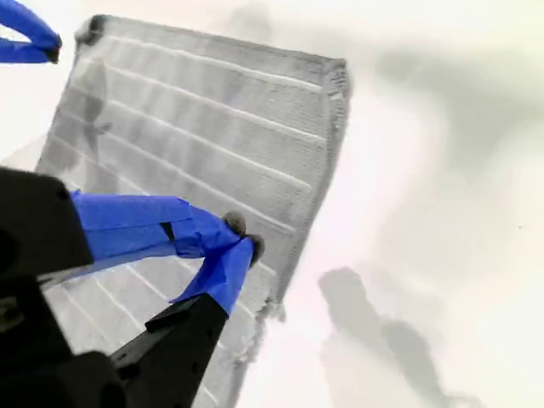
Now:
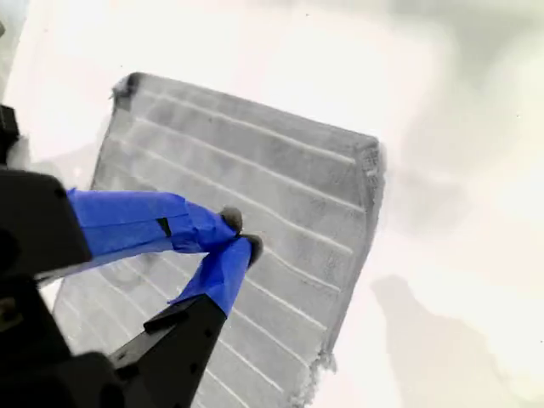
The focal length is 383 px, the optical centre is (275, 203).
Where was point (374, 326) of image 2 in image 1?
out of view
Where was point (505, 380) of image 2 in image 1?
out of view
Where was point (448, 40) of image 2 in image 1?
[439, 116]
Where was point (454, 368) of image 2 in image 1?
out of view
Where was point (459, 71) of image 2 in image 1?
[449, 155]
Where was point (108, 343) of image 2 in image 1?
hidden
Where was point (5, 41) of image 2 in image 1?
out of view
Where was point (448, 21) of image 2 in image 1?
[441, 93]
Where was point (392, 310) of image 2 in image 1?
out of view
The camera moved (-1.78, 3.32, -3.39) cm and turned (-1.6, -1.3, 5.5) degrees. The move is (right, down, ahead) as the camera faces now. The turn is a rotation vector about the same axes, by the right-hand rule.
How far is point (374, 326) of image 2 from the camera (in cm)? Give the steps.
Same point in image 1: out of view, so can't triangulate
Depth ≈ 20.2 cm
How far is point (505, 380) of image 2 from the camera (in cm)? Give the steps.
Same point in image 1: out of view, so can't triangulate
Depth ≈ 16.6 cm
